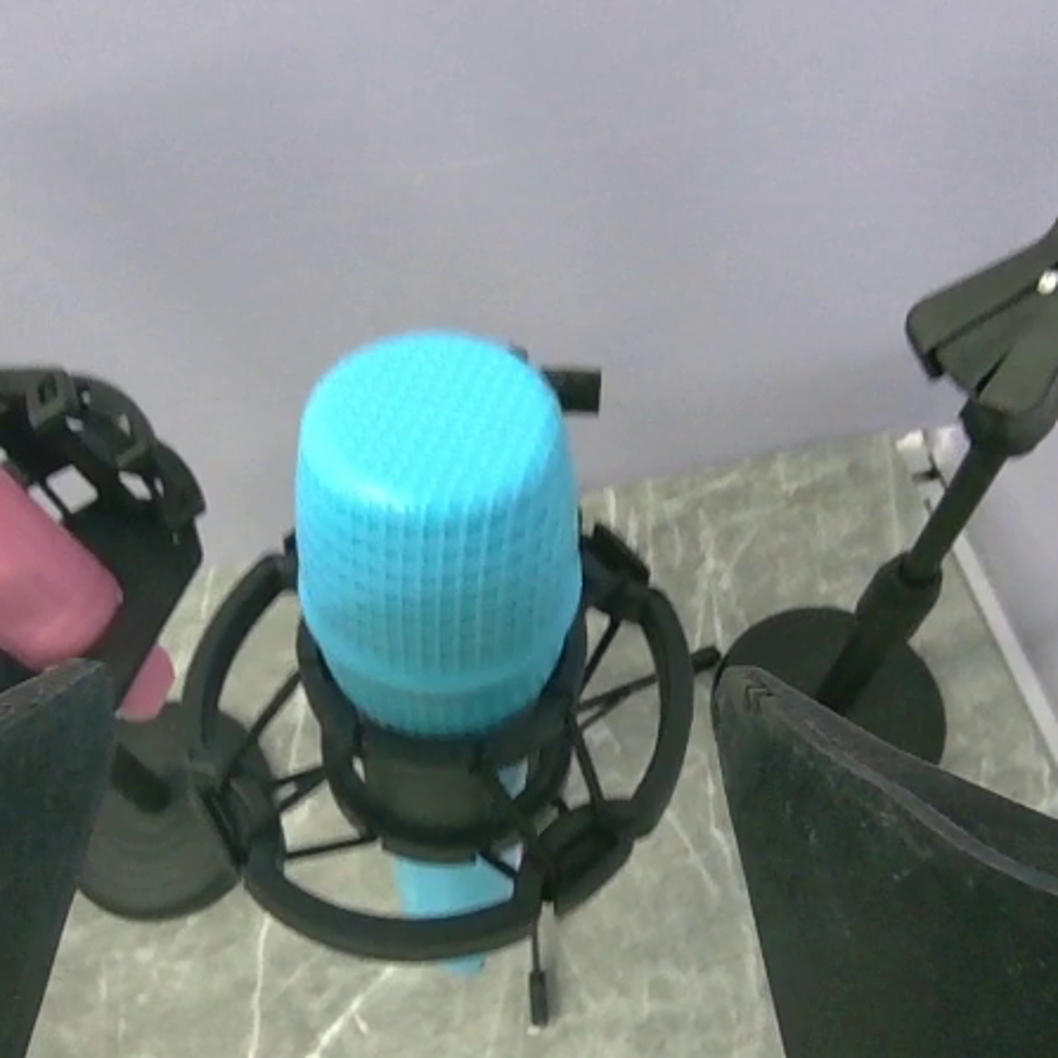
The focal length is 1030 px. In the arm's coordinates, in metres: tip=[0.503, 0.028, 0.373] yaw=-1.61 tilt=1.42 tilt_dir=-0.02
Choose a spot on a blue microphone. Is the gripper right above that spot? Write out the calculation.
Blue microphone: pixel (434, 491)
Spot straight below the gripper: (430, 741)
Gap right in the picture ~ 0.006 m
Gap up in the picture ~ 0.017 m
Picture right, in the arm's axes = (cos(yaw), sin(yaw)) = (cos(-1.61), sin(-1.61)) = (-0.039, -0.999)
Picture up, in the arm's axes = (-sin(yaw), cos(yaw)) = (0.999, -0.039)
Move = gap right * picture right + gap up * picture up = 0.006 * (-0.039, -0.999) + 0.017 * (0.999, -0.039) = (0.017, -0.007) m
New position = tip + move = (0.503, 0.028) + (0.017, -0.007) = (0.520, 0.021) m
Length of the move = sqrt(0.017**2 + (-0.007)**2) = 0.018 m
Lined up (within 0.02 m)? 0.018 < 0.02, so yes
